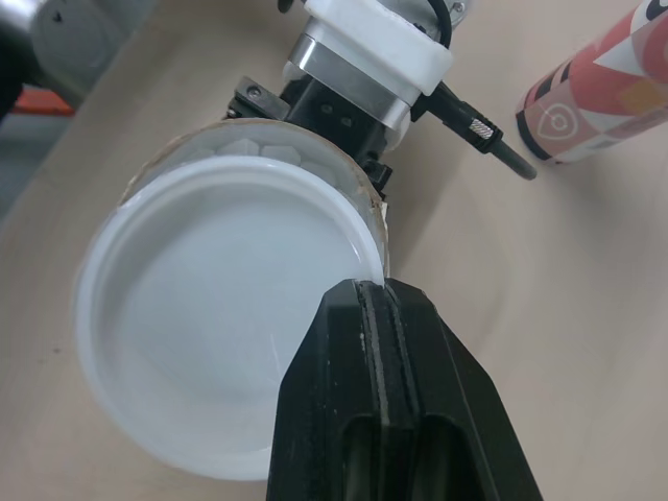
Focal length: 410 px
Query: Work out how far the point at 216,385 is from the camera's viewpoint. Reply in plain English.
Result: Along the camera's viewing axis, the point at 216,385 is 0.102 m out.
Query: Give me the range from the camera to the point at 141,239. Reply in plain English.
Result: The depth at the point at 141,239 is 0.092 m.
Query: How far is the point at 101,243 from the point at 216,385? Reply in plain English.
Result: The distance from the point at 101,243 to the point at 216,385 is 0.043 m.
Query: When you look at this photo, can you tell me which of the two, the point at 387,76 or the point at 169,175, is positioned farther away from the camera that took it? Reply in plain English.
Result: As for the point at 387,76 and the point at 169,175, the farther away is the point at 387,76.
